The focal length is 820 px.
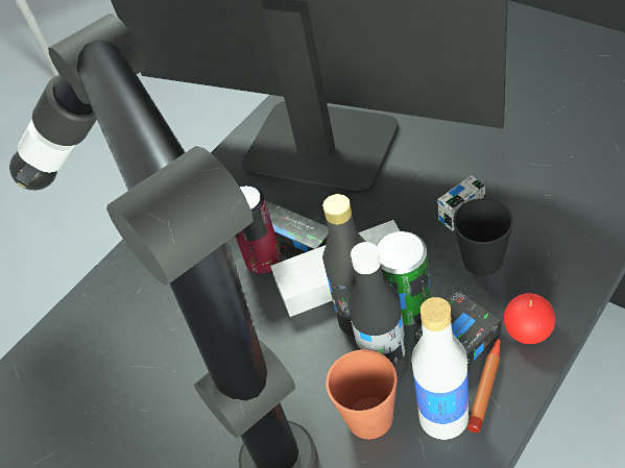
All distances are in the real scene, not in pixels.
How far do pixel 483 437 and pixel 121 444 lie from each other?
0.445m

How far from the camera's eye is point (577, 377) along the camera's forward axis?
1811 millimetres

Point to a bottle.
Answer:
[440,373]

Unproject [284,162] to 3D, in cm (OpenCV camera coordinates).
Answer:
(-4.4, -11.3, 128.6)

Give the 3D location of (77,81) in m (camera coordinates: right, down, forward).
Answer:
(-0.244, -0.159, 0.870)

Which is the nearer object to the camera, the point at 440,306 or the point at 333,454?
the point at 440,306

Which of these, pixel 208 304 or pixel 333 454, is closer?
pixel 208 304

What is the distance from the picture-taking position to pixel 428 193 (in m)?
1.210

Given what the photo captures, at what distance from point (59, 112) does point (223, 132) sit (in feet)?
5.254

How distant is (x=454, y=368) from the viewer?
0.850m

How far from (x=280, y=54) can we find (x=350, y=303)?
40.2 cm

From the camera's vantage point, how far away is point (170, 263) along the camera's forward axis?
0.553 metres

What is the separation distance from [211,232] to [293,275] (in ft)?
1.779

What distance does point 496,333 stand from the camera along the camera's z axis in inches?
40.47

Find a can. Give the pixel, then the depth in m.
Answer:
(258,236), 1.097 m

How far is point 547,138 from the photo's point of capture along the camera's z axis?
4.079 feet

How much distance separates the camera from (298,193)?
1.252m

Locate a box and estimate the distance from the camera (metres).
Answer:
(458,199), 1.130 metres

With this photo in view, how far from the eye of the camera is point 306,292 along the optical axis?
1.083 m

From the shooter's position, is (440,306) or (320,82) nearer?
(440,306)
